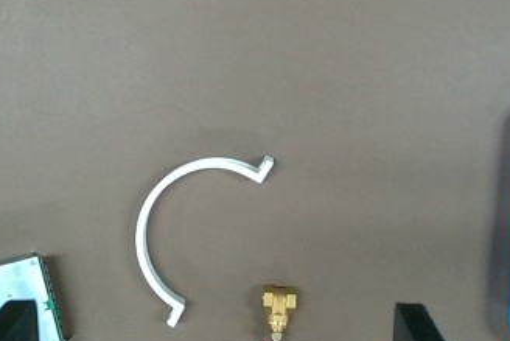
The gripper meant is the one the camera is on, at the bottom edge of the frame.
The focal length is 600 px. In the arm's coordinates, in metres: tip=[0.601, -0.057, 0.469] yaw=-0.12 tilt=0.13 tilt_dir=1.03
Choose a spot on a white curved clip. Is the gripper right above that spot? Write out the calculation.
White curved clip: pixel (254, 172)
Spot straight below the gripper: (221, 181)
Error right in the picture ≈ 0.034 m
Error up in the picture ≈ 0.011 m
Picture right, in the arm's axes = (cos(yaw), sin(yaw)) = (cos(-0.12), sin(-0.12)) = (0.993, -0.120)
Picture up, in the arm's axes = (-sin(yaw), cos(yaw)) = (0.120, 0.993)
Move = error right × picture right + error up × picture up = 0.034 × (0.993, -0.120) + 0.011 × (0.120, 0.993) = (0.035, 0.007) m
Target = tip + move = (0.601, -0.057) + (0.035, 0.007) = (0.636, -0.050) m
Distance to move = √(0.035² + 0.007²) = 0.036 m
Lined up (within 0.02 m)? 0.036 ≥ 0.02, so no
